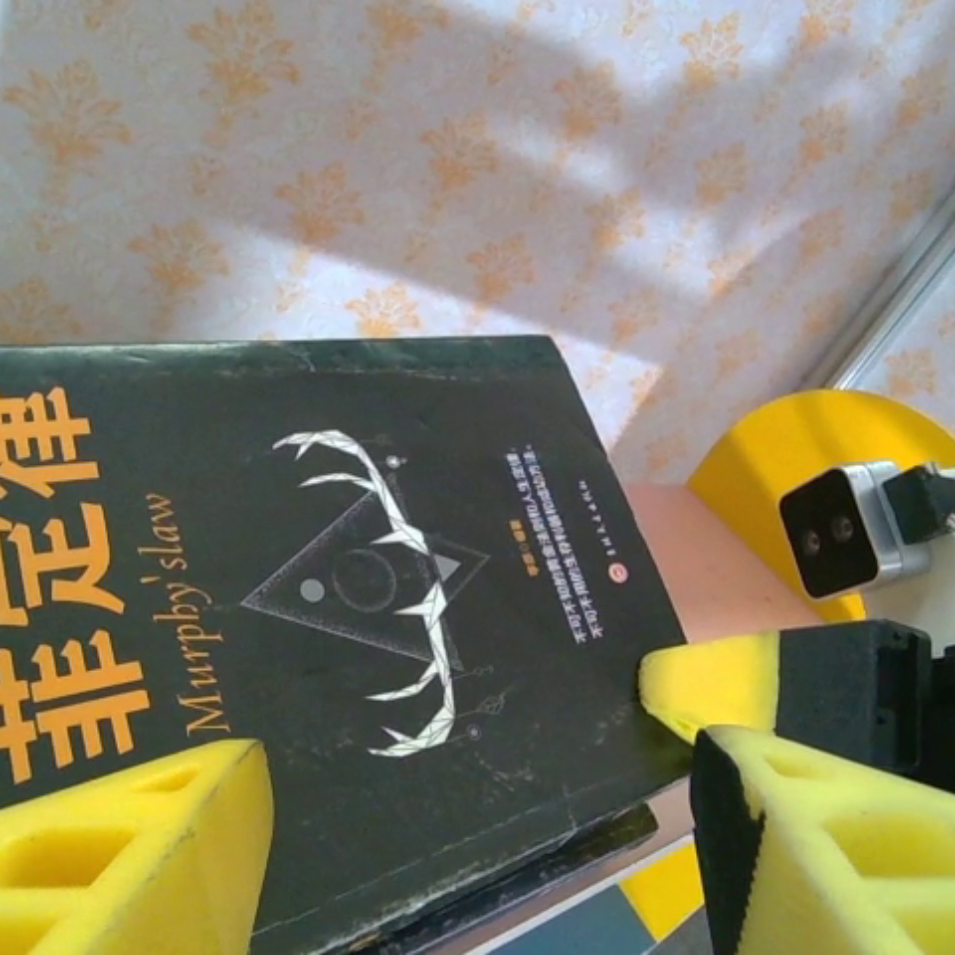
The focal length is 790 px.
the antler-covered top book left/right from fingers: Left 0.033 metres.
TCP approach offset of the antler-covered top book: 0.099 metres.
